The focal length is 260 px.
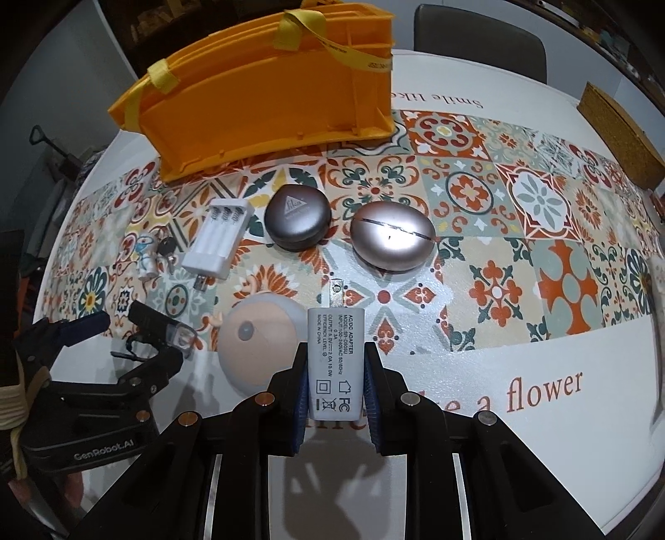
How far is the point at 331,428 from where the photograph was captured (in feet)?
0.509

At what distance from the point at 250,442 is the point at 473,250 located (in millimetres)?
202

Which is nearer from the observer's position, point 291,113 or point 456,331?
point 456,331

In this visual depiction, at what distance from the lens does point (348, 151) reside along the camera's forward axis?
244mm

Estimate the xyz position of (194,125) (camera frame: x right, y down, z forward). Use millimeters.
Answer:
(-149, -168, 199)

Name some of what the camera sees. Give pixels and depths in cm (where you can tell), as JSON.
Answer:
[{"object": "cork block", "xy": [619, 128]}, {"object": "dark chair", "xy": [477, 37]}, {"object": "white table", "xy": [540, 435]}, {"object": "white power adapter", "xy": [334, 366], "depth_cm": 9.3}]

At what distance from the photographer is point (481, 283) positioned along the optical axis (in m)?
0.178

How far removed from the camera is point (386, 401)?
0.239 feet

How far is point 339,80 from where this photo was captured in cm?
17.3

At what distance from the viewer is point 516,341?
0.519ft

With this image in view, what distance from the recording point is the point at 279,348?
0.146 m

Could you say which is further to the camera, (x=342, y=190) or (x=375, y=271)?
(x=342, y=190)

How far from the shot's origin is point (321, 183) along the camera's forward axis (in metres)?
0.230

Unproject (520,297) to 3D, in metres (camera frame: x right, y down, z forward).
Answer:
(0.149, 0.009, 0.169)

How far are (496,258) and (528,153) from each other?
19.1 cm

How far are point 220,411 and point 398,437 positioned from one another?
158 mm

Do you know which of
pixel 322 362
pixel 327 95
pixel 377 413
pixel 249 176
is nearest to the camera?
pixel 377 413

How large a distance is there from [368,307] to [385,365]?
43mm
